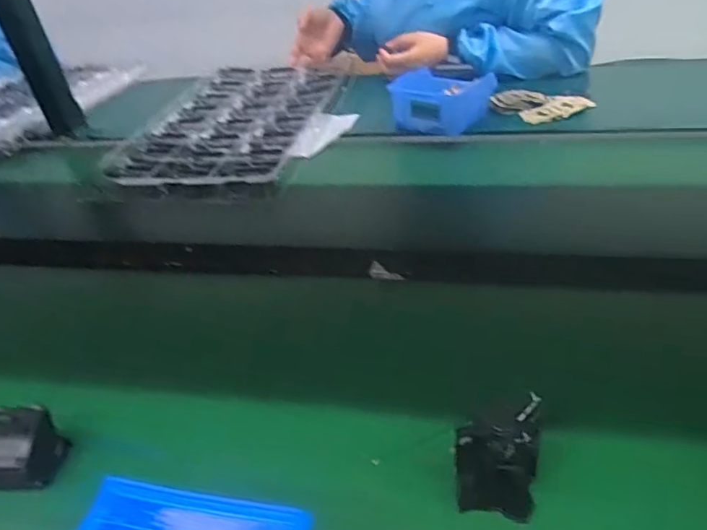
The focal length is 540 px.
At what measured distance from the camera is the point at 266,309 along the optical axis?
22.65 inches

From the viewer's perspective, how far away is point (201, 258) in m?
0.607

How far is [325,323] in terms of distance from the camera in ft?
1.975

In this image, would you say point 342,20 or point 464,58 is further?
point 342,20

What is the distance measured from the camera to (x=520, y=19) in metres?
0.913

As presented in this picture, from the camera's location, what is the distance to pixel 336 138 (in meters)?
0.816

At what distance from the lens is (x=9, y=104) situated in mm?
1046

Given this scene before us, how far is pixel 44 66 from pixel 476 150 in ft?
2.340

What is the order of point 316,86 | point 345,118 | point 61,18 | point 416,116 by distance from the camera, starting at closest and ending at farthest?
point 416,116 → point 345,118 → point 316,86 → point 61,18

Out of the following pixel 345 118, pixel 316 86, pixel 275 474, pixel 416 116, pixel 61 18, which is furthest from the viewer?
pixel 61 18

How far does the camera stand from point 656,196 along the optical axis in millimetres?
659

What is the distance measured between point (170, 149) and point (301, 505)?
1.809 feet

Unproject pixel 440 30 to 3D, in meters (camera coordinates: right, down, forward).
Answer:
(0.162, -0.432, 0.980)

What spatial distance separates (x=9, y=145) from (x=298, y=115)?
19.33 inches

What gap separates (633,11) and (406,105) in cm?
186.4

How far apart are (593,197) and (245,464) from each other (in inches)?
21.90

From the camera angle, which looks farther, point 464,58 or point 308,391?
point 464,58

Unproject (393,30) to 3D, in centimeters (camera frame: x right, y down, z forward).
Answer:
(8.2, -46.6, 106.3)

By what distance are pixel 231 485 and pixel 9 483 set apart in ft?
0.687

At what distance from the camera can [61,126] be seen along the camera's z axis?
3.141 ft

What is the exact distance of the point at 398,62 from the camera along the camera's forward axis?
0.983 metres

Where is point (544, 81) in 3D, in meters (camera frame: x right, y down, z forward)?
(0.353, -0.337, 0.966)

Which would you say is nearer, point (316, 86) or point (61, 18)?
point (316, 86)
